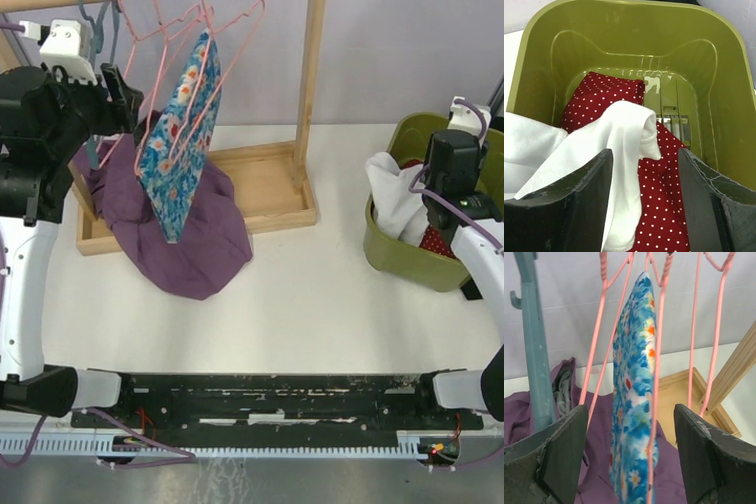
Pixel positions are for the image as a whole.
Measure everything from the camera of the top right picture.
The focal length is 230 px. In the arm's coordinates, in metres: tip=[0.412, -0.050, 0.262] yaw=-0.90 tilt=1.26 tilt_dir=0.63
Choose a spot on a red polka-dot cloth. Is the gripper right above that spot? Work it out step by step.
Red polka-dot cloth: pixel (662, 210)
Where the gripper would land: (638, 166)
Error right in the picture ≈ 0.041 m
Error up in the picture ≈ -0.034 m
Picture right, in the arm's axes = (cos(yaw), sin(yaw)) = (cos(-0.90), sin(-0.90)) = (0.622, -0.783)
Picture up, in the arm's axes = (-sin(yaw), cos(yaw)) = (0.783, 0.622)
Move = error right × picture right + error up × picture up = 0.041 × (0.622, -0.783) + (-0.034) × (0.783, 0.622) = (-0.001, -0.053) m
Goal = tip + move = (0.412, -0.050) + (-0.001, -0.053) = (0.411, -0.103) m
Distance to move = √((-0.001)² + (-0.053)²) = 0.053 m
Lined up (within 0.02 m)? 0.053 ≥ 0.02, so no
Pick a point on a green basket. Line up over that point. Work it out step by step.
Green basket: pixel (736, 105)
Where the gripper would land: (638, 166)
Error right in the picture ≈ 0.138 m
Error up in the picture ≈ 0.100 m
Picture right, in the arm's axes = (cos(yaw), sin(yaw)) = (cos(-0.90), sin(-0.90)) = (0.622, -0.783)
Picture up, in the arm's axes = (-sin(yaw), cos(yaw)) = (0.783, 0.622)
Move = error right × picture right + error up × picture up = 0.138 × (0.622, -0.783) + 0.100 × (0.783, 0.622) = (0.164, -0.046) m
Goal = tip + move = (0.412, -0.050) + (0.164, -0.046) = (0.576, -0.096) m
Distance to move = √(0.164² + (-0.046)²) = 0.170 m
Lined up to begin with (within 0.02 m)? 0.170 ≥ 0.02, so no
